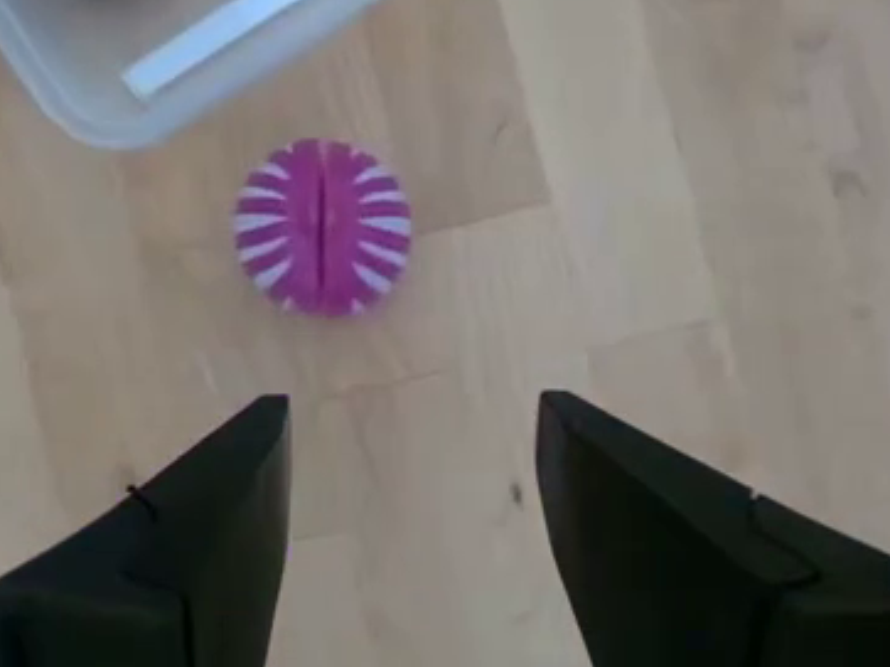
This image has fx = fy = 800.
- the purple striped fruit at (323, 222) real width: 5 cm.
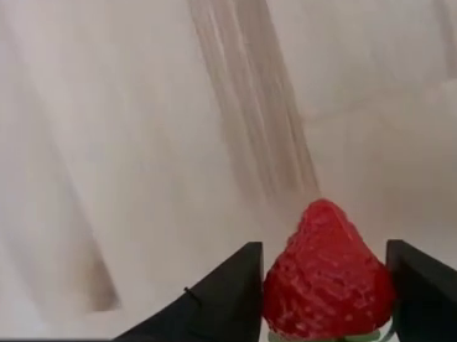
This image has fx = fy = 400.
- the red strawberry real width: 3 cm.
